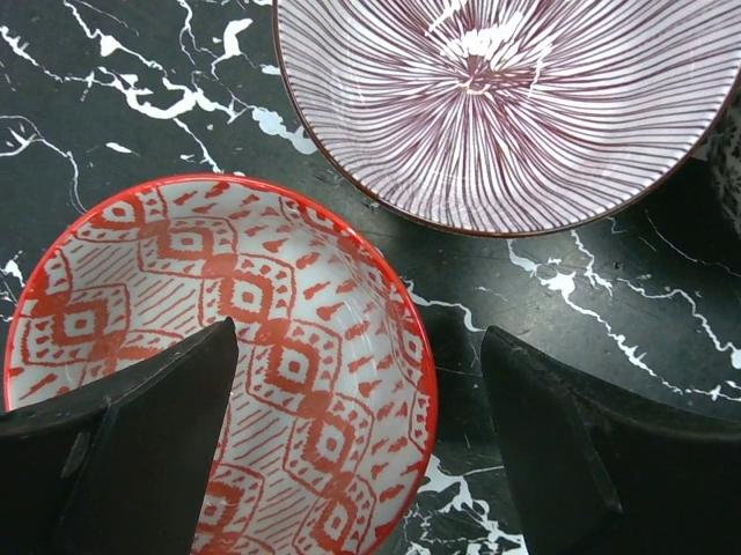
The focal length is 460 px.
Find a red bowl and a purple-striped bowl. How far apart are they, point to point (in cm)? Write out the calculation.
Red bowl: pixel (313, 370), depth ~ 16.3 cm
Purple-striped bowl: pixel (498, 103), depth ~ 15.0 cm
Difference in the image plane ~ 11.1 cm
Depth difference = 16.3 - 15.0 = 1.3 cm
Straight-line distance = sqrt(difference in the image plane**2 + depth difference**2) = sqrt(11.1**2 + 1.3**2) = 11.2 cm
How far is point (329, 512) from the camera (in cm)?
13.5
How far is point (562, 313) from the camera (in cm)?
16.6
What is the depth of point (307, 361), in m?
0.164
